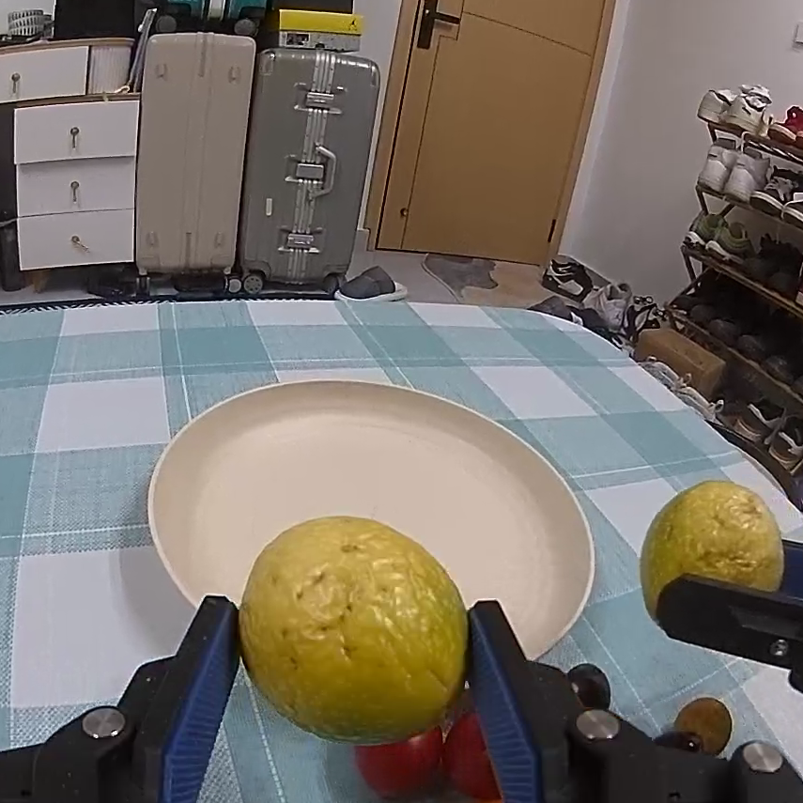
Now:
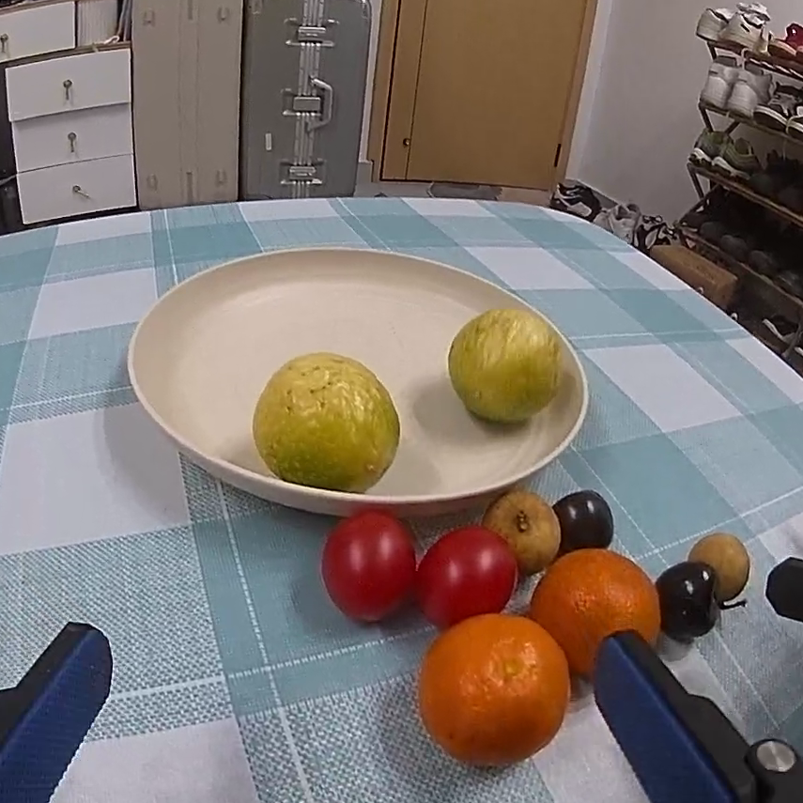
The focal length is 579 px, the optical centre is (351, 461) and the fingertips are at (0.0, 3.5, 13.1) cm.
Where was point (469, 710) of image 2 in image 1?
out of view
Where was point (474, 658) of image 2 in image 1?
out of view
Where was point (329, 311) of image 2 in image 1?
[345, 448]
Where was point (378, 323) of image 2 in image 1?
[393, 464]
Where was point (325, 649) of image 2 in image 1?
out of view
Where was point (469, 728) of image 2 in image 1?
out of view
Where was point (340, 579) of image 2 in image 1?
[364, 760]
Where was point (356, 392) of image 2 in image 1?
[379, 573]
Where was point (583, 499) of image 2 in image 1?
[587, 671]
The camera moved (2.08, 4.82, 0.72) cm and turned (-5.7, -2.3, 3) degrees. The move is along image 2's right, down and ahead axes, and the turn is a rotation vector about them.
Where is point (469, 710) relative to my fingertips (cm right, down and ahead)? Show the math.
In image 1: out of view, so can't triangulate
Depth ≈ 14.2 cm
Right of the camera ≈ 3.2 cm
Down from the camera ≈ 6.6 cm
Offset = (right, down, depth) - fingertips = (3.2, 6.6, 14.2) - (0.0, 3.5, 13.1) = (3.2, 3.1, 1.1) cm
If I closed now, would that point be between the fingertips? no
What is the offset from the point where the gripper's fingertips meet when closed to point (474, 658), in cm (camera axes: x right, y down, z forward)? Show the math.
In image 1: out of view, so can't triangulate
Depth ≈ 15.0 cm
Right of the camera ≈ 3.4 cm
Down from the camera ≈ 5.4 cm
Offset = (right, down, depth) - fingertips = (3.4, 5.4, 15.0) - (0.0, 3.5, 13.1) = (3.4, 1.9, 1.9) cm
If I closed now, would that point be between the fingertips? no
